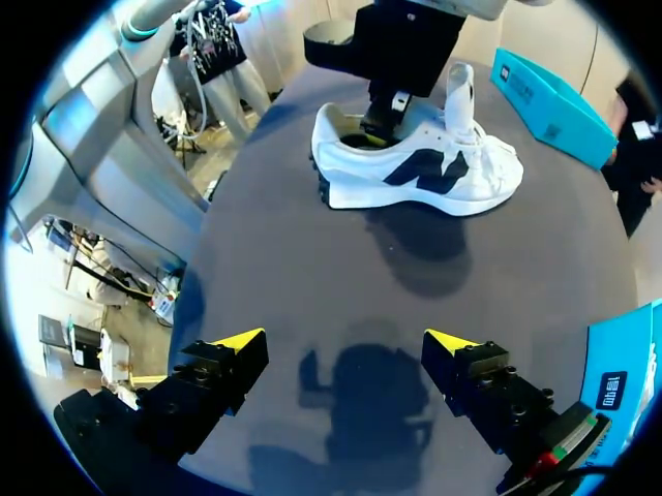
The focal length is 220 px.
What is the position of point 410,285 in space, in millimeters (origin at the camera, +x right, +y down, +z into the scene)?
(71, 35, 230)

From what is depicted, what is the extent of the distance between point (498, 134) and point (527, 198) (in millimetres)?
162

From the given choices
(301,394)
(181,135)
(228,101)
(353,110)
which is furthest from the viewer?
(181,135)

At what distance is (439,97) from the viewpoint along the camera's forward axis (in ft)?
1.209

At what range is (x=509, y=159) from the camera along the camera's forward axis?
0.207 meters

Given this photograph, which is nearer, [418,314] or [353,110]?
[418,314]

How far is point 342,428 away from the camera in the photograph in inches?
7.02

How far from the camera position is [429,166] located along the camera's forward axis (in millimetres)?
204

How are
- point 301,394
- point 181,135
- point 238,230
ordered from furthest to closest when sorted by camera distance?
point 181,135 > point 238,230 > point 301,394

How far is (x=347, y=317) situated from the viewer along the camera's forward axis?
0.226 metres

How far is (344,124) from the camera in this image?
0.216m

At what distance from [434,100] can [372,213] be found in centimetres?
34.3

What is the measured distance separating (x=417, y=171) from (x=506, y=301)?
184 millimetres

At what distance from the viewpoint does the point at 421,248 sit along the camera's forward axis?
244mm

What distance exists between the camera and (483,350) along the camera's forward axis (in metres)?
0.076

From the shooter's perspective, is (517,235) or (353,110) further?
(353,110)

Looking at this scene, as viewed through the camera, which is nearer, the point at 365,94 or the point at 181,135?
the point at 365,94

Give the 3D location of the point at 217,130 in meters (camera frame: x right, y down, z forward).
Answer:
(-1.453, -1.406, 1.872)

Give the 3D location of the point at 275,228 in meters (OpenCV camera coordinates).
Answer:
(-0.094, -0.034, 0.281)

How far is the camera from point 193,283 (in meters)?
0.268

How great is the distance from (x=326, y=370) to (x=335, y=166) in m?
0.217

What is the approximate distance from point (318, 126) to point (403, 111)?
0.090m

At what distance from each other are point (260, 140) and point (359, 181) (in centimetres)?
27.7
